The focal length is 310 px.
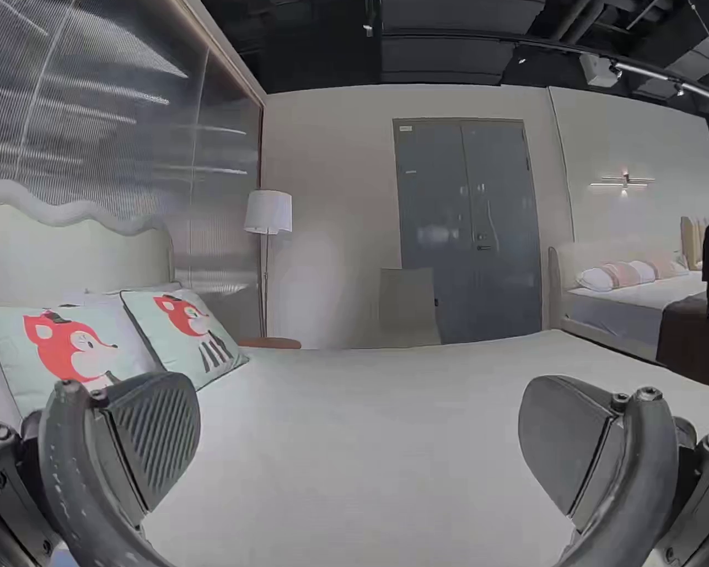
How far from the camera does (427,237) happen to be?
9.506ft

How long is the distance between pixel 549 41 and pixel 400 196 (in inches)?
83.46

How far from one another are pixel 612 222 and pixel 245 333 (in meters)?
3.933

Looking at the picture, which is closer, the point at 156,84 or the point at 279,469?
the point at 279,469

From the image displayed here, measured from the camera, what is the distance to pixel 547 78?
265.0 cm

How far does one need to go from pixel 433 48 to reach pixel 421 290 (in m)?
2.157

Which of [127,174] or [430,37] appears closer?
[127,174]

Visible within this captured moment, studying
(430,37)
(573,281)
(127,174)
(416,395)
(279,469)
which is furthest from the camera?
(573,281)

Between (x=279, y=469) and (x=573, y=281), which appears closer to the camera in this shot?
(x=279, y=469)

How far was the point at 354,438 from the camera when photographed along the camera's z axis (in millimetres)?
675

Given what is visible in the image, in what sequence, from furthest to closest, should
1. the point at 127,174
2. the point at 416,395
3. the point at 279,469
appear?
the point at 127,174 > the point at 416,395 > the point at 279,469

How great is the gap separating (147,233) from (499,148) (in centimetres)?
312.0

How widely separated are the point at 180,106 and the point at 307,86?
1.801 meters

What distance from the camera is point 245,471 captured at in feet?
1.752

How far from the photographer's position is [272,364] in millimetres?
1227

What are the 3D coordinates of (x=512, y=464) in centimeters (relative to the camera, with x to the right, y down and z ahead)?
(29.3, 36.0, 49.6)

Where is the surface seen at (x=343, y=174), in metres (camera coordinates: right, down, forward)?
(-0.114, -1.050, 2.911)

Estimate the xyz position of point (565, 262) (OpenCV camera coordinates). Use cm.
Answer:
(204.5, -13.2, 260.5)

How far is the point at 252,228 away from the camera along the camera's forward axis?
2.258m

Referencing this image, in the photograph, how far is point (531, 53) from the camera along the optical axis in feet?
8.654

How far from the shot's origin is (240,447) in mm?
620

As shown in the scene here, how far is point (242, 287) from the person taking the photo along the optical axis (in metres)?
2.551

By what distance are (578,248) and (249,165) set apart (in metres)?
3.363
